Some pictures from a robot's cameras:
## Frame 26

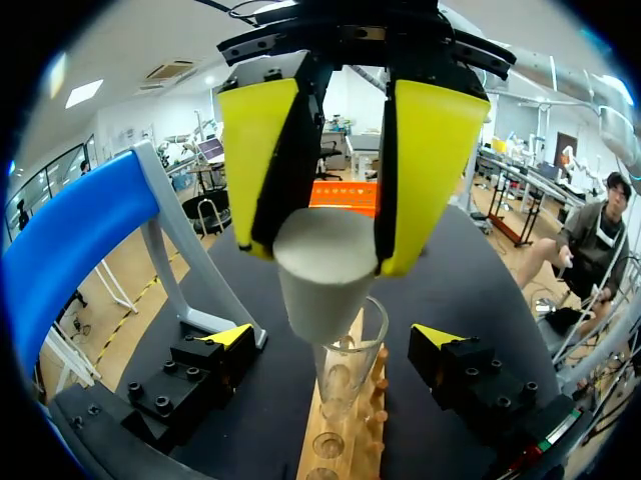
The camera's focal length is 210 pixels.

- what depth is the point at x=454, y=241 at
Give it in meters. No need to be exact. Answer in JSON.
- {"result_m": 0.4}
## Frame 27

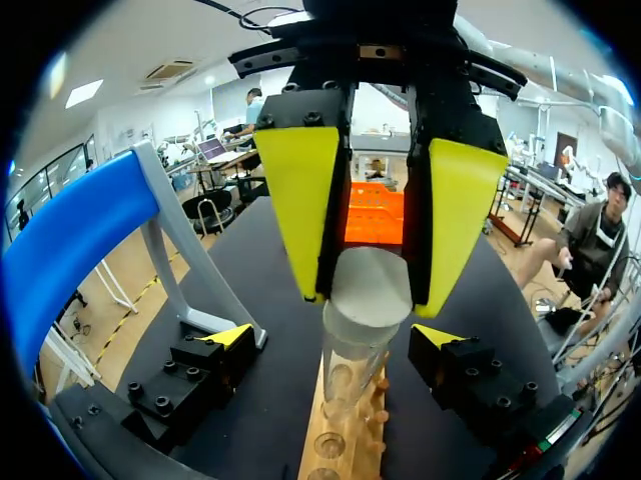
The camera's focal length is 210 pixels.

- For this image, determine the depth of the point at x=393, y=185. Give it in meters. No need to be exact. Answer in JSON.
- {"result_m": 2.2}
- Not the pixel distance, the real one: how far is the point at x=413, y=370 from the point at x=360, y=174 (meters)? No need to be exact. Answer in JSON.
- {"result_m": 1.7}
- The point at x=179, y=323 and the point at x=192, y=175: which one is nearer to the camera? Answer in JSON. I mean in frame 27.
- {"result": "point at x=179, y=323"}
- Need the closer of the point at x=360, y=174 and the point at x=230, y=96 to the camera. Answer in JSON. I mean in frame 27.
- {"result": "point at x=360, y=174"}
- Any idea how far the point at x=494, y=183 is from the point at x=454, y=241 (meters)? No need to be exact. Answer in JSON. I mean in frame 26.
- {"result_m": 4.3}
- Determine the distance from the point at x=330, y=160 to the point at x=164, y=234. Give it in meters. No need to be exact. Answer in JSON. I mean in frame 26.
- {"result_m": 3.0}
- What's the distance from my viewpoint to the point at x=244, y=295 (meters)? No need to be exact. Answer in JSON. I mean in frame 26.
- {"result_m": 0.3}
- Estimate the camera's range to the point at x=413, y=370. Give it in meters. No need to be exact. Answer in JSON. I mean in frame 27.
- {"result_m": 0.2}
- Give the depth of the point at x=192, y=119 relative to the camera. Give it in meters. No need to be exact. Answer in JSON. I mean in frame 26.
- {"result_m": 3.9}
